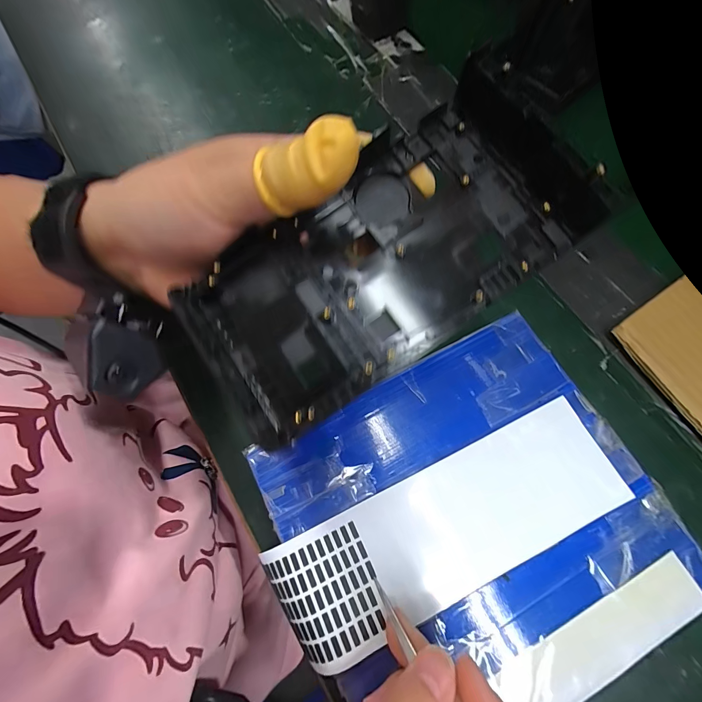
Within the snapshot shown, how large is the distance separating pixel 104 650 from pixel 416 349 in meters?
0.162

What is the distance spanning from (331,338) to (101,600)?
0.142 metres

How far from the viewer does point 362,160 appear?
0.124 metres

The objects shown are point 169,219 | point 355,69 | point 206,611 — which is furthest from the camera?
point 355,69

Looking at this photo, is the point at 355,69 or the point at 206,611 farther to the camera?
the point at 355,69

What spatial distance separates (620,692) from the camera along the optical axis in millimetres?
165

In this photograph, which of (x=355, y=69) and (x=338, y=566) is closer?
(x=338, y=566)

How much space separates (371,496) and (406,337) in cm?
11.4

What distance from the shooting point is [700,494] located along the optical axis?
19.4 cm

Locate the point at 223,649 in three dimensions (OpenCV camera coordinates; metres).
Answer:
(-0.077, 0.180, 0.192)

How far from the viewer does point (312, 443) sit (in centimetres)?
19.7

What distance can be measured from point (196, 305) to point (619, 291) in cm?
28.4

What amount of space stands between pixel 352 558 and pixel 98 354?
0.531 ft

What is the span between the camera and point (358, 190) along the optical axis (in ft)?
0.429

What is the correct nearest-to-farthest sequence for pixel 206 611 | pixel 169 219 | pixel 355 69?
pixel 169 219 < pixel 206 611 < pixel 355 69

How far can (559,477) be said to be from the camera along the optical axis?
0.188m

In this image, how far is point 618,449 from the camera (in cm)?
19.3

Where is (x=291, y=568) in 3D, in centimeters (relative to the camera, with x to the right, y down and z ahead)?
(-3.3, 12.1, 17.8)

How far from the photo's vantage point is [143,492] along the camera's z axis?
0.177 meters

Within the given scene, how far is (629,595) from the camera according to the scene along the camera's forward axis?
17.3 cm

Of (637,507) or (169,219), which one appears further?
(637,507)

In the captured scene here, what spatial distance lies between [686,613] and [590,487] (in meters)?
0.076

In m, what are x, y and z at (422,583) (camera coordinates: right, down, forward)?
(0.039, 0.126, 0.173)
